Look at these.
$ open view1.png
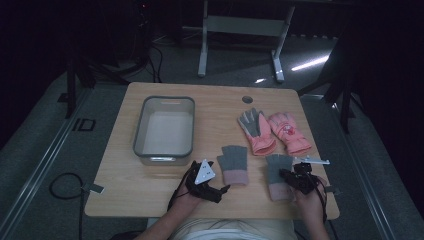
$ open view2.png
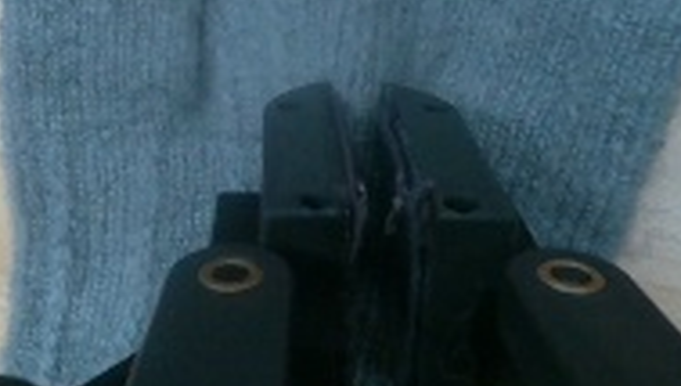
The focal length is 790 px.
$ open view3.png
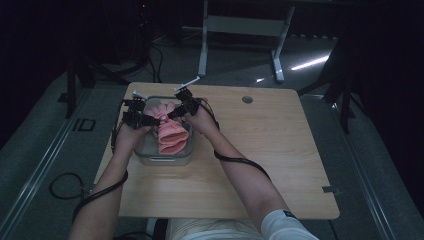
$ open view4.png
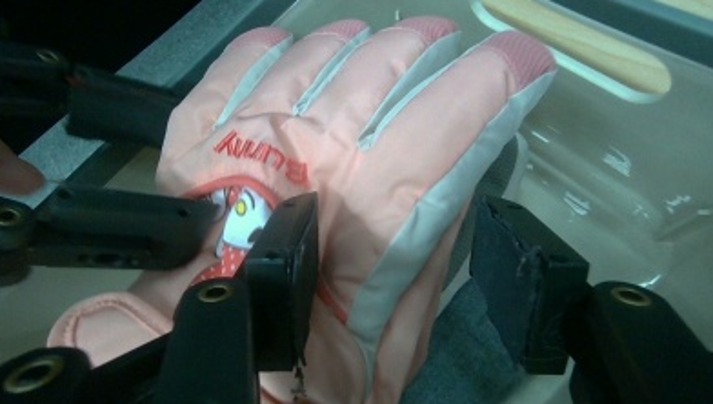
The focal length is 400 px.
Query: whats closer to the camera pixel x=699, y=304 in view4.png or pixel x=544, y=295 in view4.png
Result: pixel x=544, y=295 in view4.png
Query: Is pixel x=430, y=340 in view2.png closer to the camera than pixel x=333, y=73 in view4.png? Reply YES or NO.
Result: YES
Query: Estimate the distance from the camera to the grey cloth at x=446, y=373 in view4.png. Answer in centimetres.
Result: 16.3 centimeters
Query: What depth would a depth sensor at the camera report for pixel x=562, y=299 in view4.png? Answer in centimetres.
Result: 6.9 centimeters
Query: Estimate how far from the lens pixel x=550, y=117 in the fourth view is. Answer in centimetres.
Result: 18.5 centimeters
